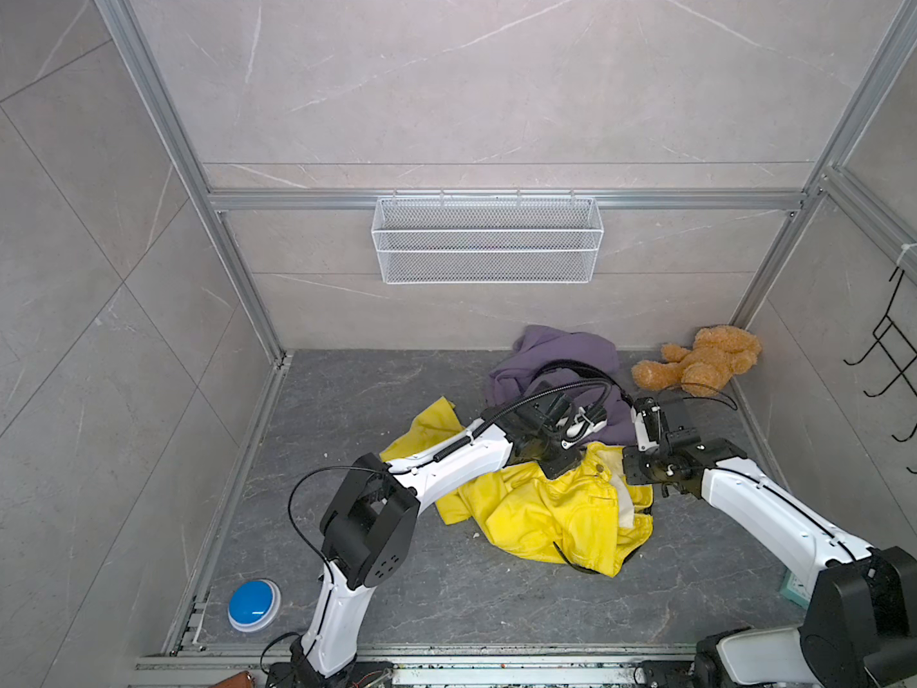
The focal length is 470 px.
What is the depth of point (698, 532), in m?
0.924
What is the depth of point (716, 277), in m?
1.100
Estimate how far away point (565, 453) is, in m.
0.799
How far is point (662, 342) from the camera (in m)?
1.235
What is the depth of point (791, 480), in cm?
104.3
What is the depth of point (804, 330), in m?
0.993
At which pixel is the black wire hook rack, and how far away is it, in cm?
(892, 344), 77.5 cm
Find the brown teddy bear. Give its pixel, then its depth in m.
(717, 355), 1.109 m
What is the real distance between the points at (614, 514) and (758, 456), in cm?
45.1
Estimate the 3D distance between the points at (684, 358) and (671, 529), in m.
0.438
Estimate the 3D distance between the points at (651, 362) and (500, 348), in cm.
38.4
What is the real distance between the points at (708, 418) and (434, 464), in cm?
80.4
